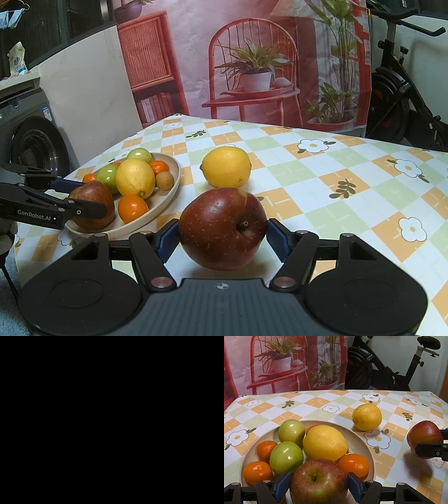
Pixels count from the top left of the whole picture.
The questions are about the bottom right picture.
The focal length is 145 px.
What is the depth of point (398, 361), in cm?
112.8
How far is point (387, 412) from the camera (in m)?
0.34
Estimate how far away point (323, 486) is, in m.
0.12
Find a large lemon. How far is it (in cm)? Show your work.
Location: (325, 443)
Opposite edges: (302, 440), (347, 445)
Size in pixels = √((347 − 302)² + (445 − 440)²) = 45 px
Real size ≈ 6.2 cm
Depth = focal length × real size ÷ size in pixels = 145 × 6.2 ÷ 45 = 20.0 cm
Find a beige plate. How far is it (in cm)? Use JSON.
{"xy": [355, 444], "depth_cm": 23.2}
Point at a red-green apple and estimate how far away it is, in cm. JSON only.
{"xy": [318, 486], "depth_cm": 12.1}
